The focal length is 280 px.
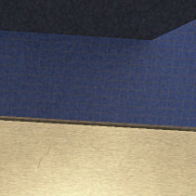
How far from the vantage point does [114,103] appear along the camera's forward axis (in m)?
1.23

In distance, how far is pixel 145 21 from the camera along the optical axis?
1.01 metres

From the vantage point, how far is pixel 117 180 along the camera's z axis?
0.798ft

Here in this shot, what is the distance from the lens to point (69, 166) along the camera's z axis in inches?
9.17

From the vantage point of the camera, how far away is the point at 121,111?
123.4 centimetres

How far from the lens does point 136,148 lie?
0.25 meters
